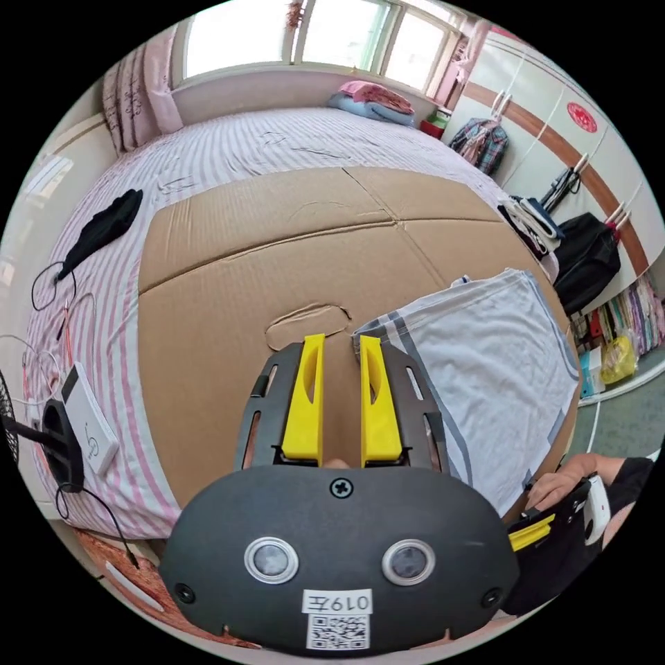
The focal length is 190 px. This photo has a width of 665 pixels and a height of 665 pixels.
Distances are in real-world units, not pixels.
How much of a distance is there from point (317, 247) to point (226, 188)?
1.172 ft

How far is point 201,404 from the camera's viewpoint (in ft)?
0.744

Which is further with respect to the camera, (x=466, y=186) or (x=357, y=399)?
(x=466, y=186)

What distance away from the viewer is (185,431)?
0.680 ft

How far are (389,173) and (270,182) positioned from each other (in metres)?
0.424

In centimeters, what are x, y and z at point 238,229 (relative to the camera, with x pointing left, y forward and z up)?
(20.3, 34.1, 22.4)

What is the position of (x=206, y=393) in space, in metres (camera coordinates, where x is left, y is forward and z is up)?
(0.185, 0.234, -0.080)

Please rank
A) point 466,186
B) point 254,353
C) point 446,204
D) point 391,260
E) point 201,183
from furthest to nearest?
point 466,186
point 446,204
point 201,183
point 391,260
point 254,353

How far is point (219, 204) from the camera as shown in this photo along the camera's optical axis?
1.192 feet

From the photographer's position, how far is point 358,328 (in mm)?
303

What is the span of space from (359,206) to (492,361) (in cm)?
47.3

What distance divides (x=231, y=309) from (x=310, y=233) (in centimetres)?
21.9

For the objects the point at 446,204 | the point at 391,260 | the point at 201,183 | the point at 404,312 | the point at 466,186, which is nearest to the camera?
the point at 404,312

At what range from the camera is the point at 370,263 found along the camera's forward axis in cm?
35.9

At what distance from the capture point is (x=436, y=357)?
304mm

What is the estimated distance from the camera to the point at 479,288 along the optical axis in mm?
380

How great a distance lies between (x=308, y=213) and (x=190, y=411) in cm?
44.1

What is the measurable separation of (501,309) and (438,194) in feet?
1.636

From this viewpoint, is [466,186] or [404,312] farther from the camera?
[466,186]

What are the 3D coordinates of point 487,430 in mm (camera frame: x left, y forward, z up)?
(-282, 271, -174)

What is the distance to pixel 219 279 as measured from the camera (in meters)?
0.297

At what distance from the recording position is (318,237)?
1.187ft

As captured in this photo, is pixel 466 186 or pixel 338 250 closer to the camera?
pixel 338 250
